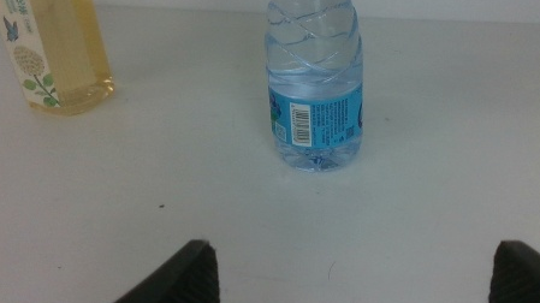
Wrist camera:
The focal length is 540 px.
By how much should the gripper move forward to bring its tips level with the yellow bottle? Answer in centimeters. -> 31.5 centimetres along the approach axis.
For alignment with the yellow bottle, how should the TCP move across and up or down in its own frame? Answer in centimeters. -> Adjust 22.0 centimetres to the left and 0.4 centimetres up.
